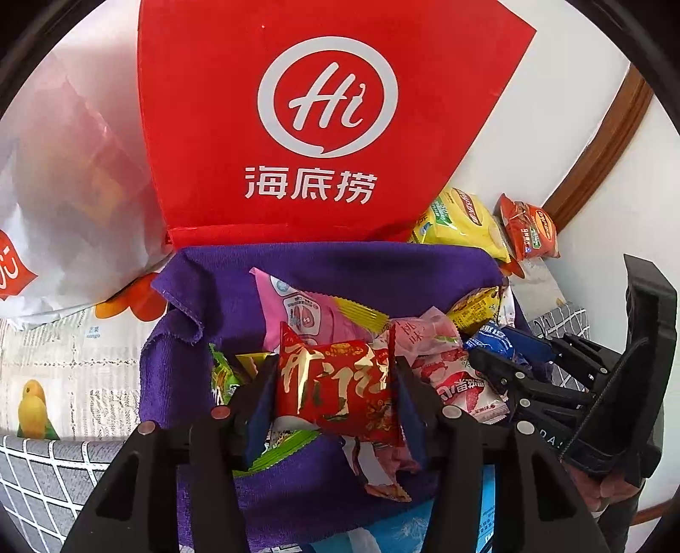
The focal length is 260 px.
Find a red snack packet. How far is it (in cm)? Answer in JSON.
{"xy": [334, 389], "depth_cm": 9.2}
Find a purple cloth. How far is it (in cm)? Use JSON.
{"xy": [310, 496], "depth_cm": 13.2}
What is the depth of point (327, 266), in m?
0.226
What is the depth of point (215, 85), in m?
0.095
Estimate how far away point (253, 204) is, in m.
0.176
